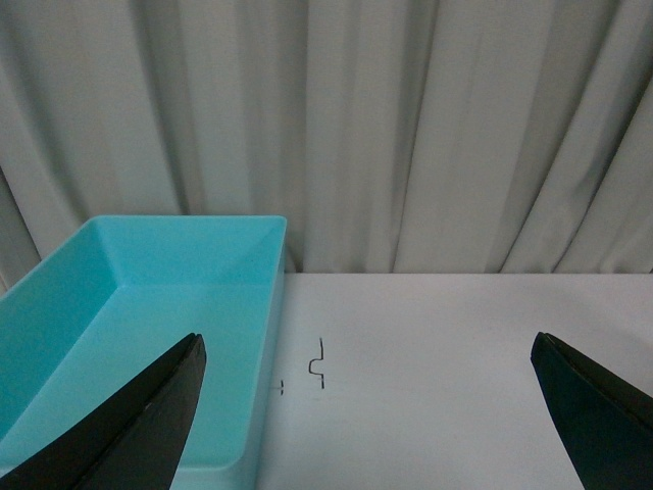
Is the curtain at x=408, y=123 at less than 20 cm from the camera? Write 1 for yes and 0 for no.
0
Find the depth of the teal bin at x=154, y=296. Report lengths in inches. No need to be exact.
21 in
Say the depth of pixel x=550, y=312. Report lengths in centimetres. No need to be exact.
51 cm
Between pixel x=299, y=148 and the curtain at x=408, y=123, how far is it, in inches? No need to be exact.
5 in
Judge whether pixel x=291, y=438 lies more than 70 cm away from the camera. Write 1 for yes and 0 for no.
0
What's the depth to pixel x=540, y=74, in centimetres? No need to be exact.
43 cm
